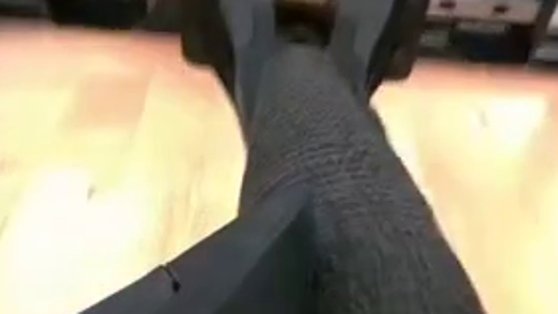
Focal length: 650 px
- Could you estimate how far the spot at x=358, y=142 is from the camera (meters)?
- I'd say 0.127 meters.
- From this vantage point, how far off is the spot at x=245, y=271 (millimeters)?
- It's 78 millimeters away.
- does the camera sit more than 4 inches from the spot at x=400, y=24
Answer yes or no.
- Yes.
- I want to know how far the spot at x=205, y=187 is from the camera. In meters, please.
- Its depth is about 0.402 meters.
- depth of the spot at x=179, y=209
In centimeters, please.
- Estimated at 38.6 centimeters.
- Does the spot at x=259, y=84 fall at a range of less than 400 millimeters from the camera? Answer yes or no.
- Yes.
